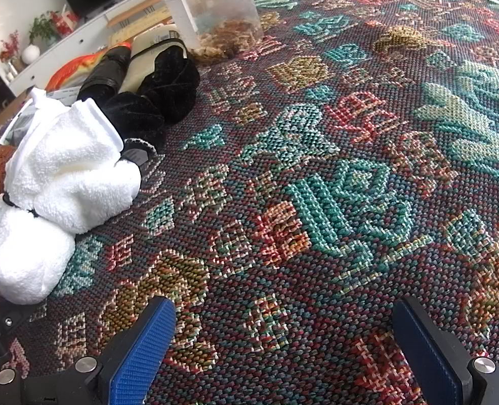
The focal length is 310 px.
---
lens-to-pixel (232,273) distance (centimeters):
14.6
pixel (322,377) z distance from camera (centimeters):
10.5
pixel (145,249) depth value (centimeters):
17.5
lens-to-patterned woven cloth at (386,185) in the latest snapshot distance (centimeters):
14.8
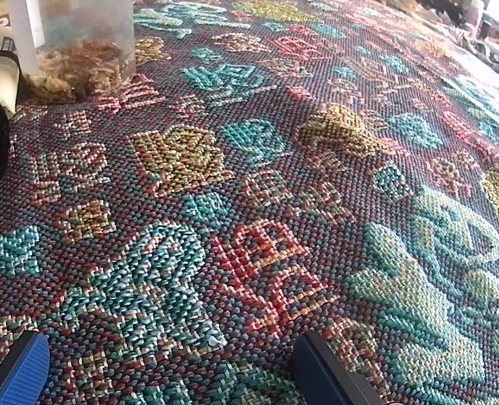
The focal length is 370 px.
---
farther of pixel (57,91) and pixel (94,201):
pixel (57,91)
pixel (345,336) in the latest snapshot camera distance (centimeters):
12.7
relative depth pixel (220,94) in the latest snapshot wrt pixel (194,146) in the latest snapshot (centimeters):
4.2
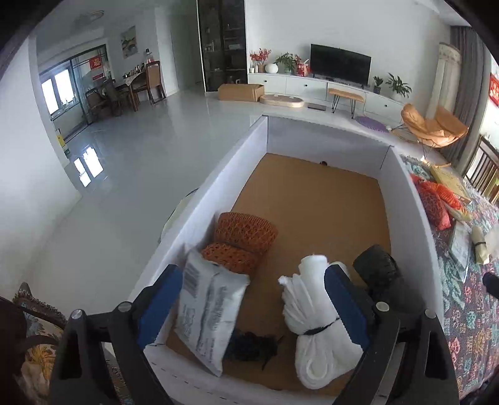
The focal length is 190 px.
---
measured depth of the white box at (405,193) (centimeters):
24.4
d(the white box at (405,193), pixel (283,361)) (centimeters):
30.7
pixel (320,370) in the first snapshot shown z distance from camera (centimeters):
10.7
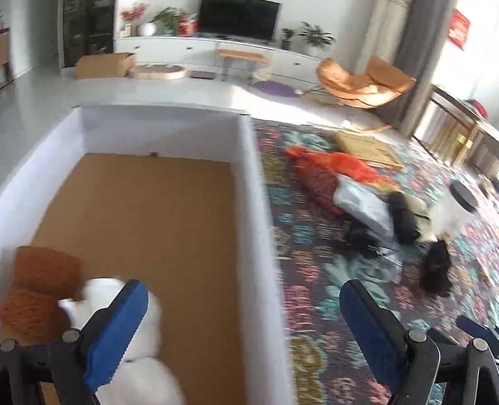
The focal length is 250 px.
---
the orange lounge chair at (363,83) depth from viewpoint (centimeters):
180.9
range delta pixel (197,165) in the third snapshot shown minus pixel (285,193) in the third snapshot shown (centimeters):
117.3
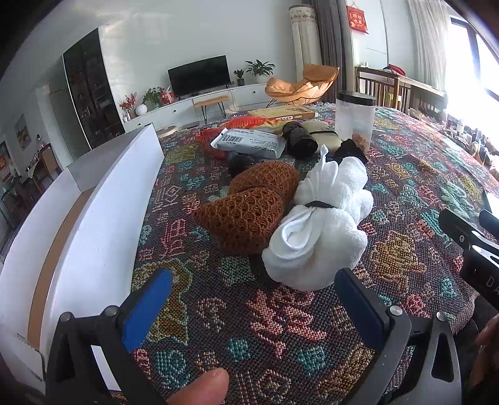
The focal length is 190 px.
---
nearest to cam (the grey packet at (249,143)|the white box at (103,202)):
white box
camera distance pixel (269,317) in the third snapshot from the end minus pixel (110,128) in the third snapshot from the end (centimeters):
-226.9
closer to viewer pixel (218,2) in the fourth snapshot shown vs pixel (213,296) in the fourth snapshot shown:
pixel (213,296) in the fourth snapshot shown
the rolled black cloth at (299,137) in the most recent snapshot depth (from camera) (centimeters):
30.2
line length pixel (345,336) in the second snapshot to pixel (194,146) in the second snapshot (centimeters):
12.1
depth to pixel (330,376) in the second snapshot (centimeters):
9.0
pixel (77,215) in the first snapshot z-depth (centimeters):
17.8
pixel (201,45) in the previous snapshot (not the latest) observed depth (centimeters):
234.0
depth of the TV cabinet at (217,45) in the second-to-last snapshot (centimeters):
235.4
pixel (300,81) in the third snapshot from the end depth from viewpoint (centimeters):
218.5
